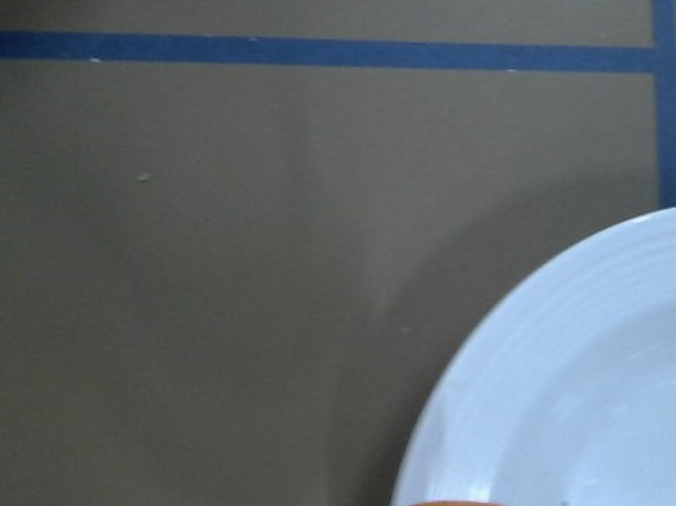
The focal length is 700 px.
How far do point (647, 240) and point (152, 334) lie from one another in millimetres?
165

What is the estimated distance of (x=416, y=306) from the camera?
24.6 centimetres

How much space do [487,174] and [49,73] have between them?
15.6 cm

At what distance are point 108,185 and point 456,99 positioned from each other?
12.6 cm

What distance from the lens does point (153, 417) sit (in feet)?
0.792

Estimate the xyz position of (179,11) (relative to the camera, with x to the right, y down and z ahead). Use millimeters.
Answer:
(-56, -86, 251)

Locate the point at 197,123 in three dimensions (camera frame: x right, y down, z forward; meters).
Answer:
(-0.049, -0.045, 0.249)

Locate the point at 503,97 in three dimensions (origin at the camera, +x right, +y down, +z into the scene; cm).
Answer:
(6.1, -5.7, 25.3)

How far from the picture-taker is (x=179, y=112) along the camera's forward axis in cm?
24.9

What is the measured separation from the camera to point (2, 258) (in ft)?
0.798

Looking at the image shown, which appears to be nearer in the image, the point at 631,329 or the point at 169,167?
the point at 631,329

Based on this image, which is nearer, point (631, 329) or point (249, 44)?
point (631, 329)

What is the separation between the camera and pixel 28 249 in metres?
0.244

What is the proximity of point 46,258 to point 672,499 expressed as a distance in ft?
0.741

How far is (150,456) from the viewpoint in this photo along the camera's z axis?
0.790ft

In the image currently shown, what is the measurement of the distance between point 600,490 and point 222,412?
130mm

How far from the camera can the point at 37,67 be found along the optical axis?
248mm

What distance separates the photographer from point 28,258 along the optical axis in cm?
24.4

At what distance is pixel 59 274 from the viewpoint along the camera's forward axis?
244mm

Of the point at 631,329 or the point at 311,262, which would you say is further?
the point at 311,262

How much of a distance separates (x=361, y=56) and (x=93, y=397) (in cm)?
14.9
